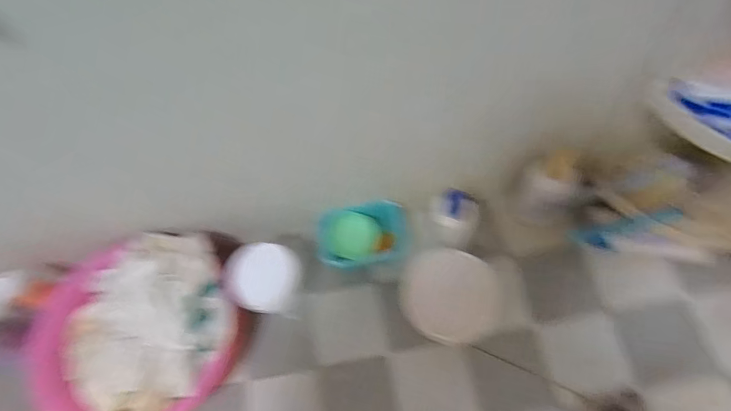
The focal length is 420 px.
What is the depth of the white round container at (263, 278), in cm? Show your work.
Opposite edges: (224, 278), (301, 278)
Actual span ≈ 16.1 cm
Apparent span = 301 − 224 = 77 px
Distance from the camera = focal length × actual span / apparent span = 420 × 16.1 / 77 = 87.8 cm
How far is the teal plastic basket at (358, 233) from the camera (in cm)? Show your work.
Opposite edges: (317, 234), (408, 234)
Actual span ≈ 20.6 cm
Apparent span = 408 − 317 = 91 px
Distance from the camera = focal length × actual span / apparent span = 420 × 20.6 / 91 = 95.1 cm
